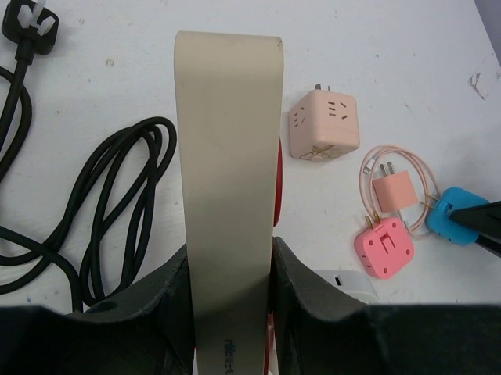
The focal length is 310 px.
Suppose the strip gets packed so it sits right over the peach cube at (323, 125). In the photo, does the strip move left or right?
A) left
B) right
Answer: B)
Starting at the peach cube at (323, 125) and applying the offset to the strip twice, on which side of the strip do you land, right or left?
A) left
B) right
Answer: A)
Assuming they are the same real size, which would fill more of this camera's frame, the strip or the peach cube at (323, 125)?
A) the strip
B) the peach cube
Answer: A)
